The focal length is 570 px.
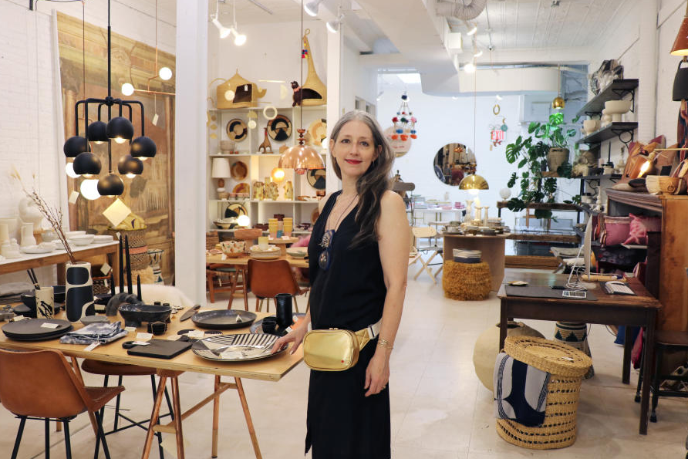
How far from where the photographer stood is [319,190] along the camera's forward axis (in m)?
8.99

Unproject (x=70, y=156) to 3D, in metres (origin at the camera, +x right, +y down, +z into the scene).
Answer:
(-1.71, -0.46, 3.53)

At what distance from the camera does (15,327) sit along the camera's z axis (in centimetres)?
276

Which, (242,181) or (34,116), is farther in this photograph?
(242,181)

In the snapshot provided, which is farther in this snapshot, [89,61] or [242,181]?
[242,181]

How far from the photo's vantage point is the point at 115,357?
8.10ft

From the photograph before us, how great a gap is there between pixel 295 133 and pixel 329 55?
4.91 feet

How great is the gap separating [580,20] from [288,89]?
4.78m

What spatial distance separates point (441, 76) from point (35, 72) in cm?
736

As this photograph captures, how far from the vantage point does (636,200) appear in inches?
188

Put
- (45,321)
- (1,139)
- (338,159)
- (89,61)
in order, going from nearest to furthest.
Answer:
1. (338,159)
2. (45,321)
3. (1,139)
4. (89,61)

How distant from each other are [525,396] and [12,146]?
219 inches

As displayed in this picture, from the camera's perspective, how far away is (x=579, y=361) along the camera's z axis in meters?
3.45

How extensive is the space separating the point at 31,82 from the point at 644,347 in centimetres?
632

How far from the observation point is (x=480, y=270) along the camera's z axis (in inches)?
302

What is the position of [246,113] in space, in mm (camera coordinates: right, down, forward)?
(-1622, -1923, 9422)

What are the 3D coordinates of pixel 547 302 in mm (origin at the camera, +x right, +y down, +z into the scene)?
(1310, 472, 3675)

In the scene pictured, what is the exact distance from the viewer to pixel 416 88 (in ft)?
51.7

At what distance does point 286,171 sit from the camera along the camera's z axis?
364 inches

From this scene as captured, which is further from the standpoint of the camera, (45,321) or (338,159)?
(45,321)

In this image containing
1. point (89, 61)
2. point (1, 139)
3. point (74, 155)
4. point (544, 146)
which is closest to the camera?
point (74, 155)

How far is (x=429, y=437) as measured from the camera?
3.55 meters

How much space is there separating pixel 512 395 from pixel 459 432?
0.48 metres
